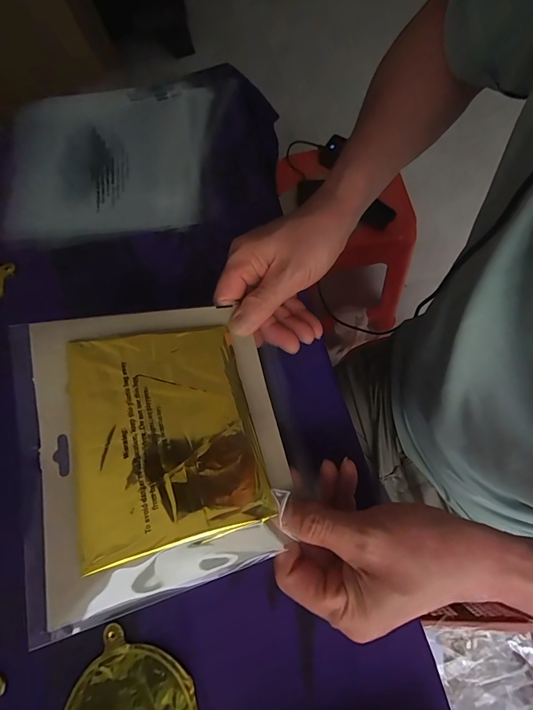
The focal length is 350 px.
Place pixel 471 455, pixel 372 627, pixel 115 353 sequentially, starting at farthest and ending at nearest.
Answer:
pixel 471 455 > pixel 115 353 > pixel 372 627

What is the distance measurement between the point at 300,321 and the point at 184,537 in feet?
0.644

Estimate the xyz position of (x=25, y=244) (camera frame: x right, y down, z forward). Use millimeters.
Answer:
(-269, -124, 394)

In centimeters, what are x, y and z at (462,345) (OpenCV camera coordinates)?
(18.4, -0.8, 32.3)

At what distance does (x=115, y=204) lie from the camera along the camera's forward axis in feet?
1.326

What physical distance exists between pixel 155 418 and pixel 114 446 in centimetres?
3.1

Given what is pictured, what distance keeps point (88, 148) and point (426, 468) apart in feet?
1.964

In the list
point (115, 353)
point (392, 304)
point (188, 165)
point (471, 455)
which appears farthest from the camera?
point (392, 304)

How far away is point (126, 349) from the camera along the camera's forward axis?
0.841 feet

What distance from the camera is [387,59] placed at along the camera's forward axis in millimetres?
346

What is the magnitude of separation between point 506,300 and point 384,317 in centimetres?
83.3

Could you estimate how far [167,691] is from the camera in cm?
26.4

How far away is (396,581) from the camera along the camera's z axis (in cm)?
20.6

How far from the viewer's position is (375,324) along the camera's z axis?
43.53 inches

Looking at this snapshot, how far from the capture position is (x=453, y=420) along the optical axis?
14.31 inches

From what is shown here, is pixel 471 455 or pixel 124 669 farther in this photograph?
pixel 471 455

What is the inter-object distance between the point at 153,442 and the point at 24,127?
46.3 centimetres

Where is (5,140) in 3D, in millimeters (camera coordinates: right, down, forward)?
(-332, -273, 447)

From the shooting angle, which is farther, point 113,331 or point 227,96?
point 227,96

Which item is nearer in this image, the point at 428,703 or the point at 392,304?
the point at 428,703

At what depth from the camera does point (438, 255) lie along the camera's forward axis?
1.445 metres

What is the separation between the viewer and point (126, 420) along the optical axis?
0.782ft

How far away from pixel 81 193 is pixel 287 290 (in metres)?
0.297
